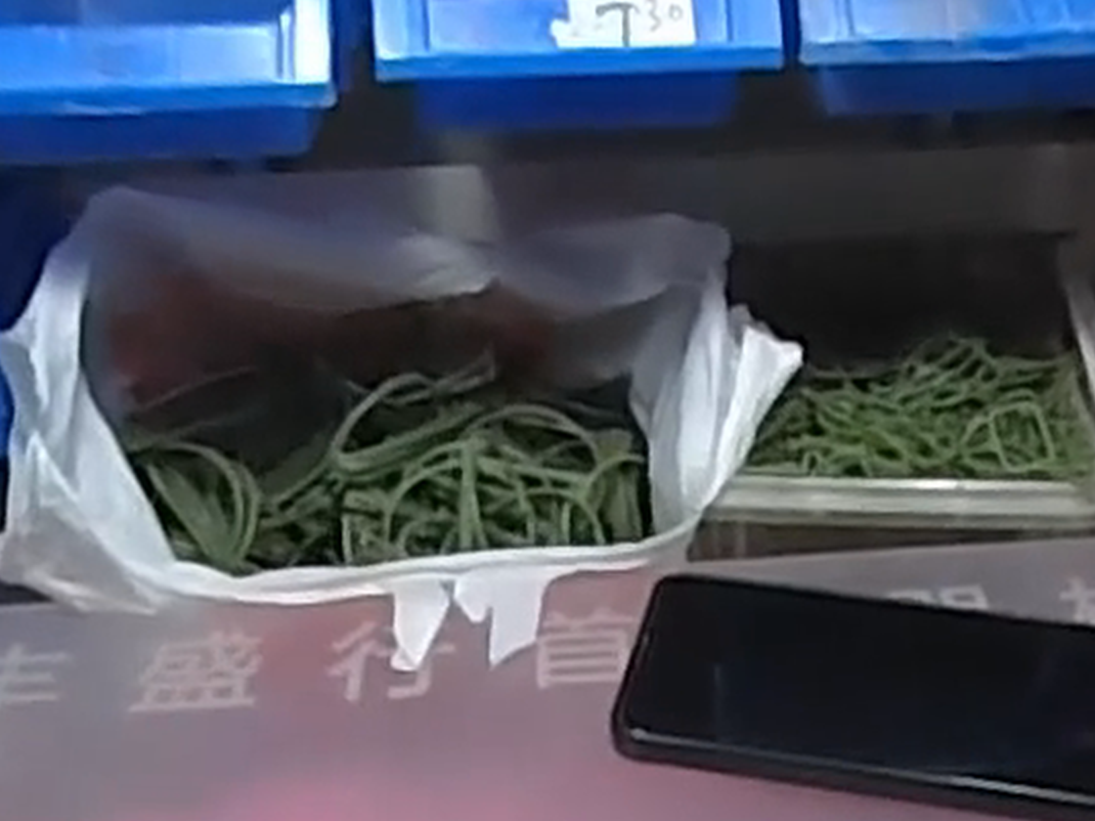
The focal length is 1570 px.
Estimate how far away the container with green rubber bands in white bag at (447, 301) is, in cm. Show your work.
Edge pixels: (0, 336), (734, 474)
Actual size ≈ 27.5 cm
Size in pixels = sqrt((734 - 0)^2 + (474 - 336)^2) = 747 px
Distance from the camera = focal length * actual size / size in pixels = 1570 * 27.5 / 747 = 57.8 cm
